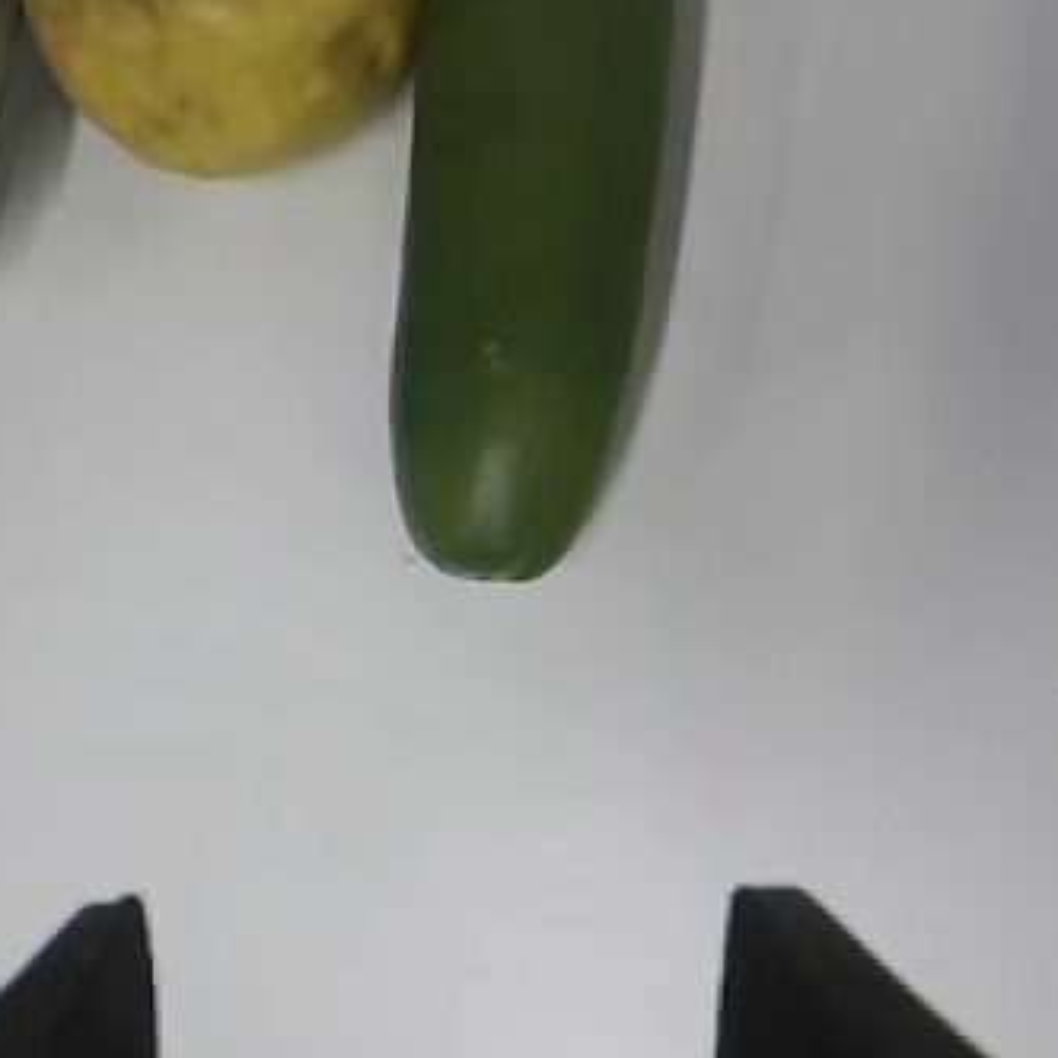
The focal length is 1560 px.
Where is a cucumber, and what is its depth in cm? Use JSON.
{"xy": [527, 253], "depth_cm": 27.0}
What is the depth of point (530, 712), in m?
0.306
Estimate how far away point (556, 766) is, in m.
0.305
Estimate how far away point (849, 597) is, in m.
0.293
